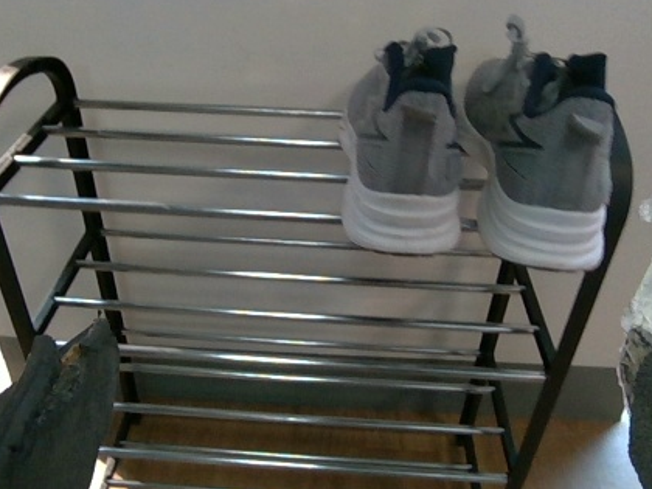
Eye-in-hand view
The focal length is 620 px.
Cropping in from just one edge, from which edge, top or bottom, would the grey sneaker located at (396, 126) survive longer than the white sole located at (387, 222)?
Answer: bottom
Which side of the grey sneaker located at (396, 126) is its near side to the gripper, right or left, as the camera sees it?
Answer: left
